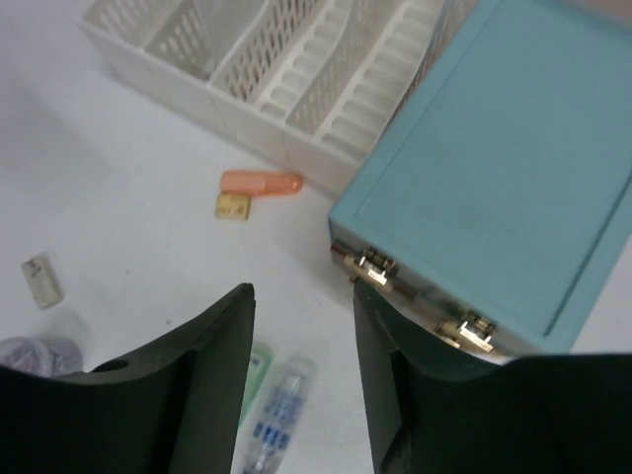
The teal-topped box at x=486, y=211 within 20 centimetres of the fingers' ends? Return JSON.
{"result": true}
